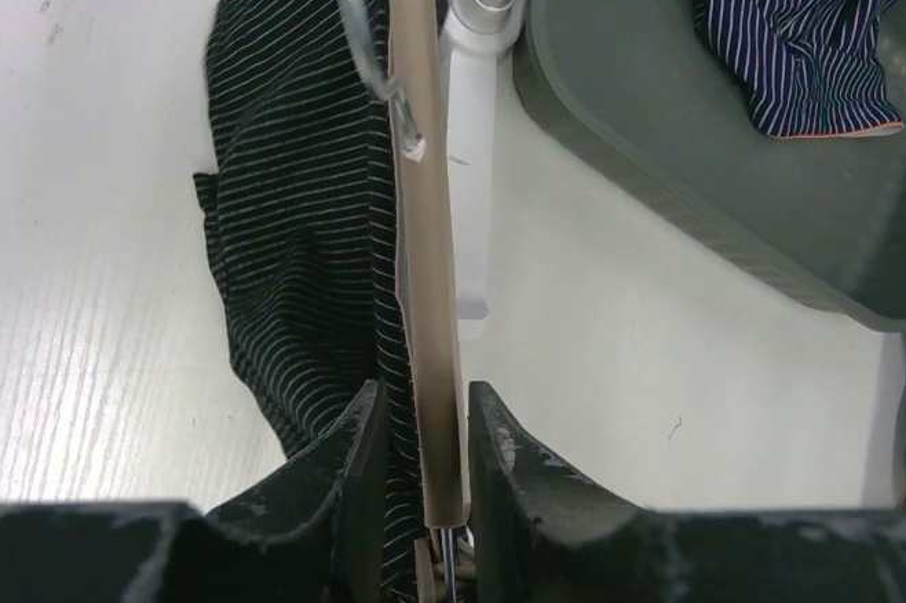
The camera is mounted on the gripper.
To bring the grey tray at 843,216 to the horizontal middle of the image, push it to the left.
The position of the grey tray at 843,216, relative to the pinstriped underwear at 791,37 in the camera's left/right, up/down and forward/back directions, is 2.6 inches to the right, 4.5 inches down and 1.7 inches forward.
